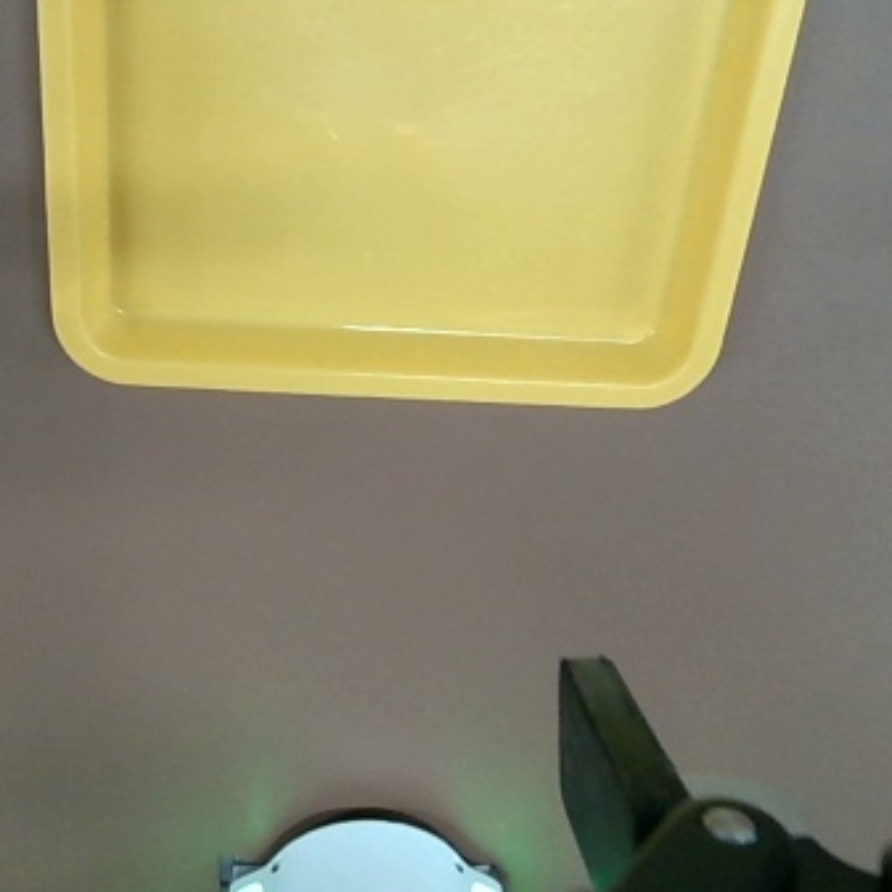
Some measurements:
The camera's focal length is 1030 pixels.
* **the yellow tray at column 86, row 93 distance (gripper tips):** 35.9 centimeters
